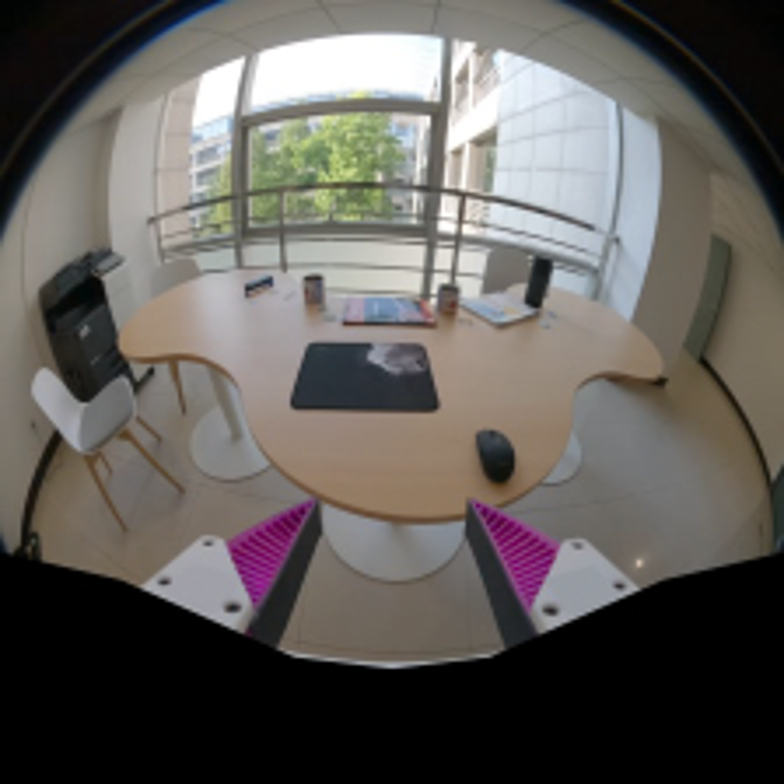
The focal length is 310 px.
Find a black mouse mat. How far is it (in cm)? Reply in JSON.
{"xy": [365, 376], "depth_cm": 66.8}
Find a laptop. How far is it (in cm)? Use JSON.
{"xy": [502, 309], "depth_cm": 100.5}
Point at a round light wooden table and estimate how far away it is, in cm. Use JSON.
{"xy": [246, 369], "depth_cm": 66.7}
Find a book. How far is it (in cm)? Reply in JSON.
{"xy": [386, 309], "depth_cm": 93.5}
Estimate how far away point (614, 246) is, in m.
1.85
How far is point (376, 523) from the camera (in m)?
1.18
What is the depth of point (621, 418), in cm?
180.9
